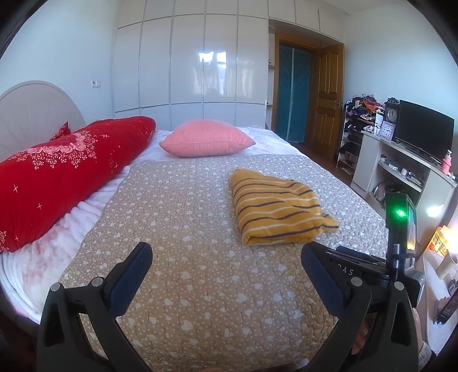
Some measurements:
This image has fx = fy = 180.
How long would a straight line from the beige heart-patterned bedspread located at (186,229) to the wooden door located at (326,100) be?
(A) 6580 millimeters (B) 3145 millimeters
(B) 3145 millimeters
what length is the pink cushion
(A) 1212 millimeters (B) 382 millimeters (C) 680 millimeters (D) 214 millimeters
(B) 382 millimeters
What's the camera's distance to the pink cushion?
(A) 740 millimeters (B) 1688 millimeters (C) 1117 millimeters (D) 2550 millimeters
(A) 740 millimeters
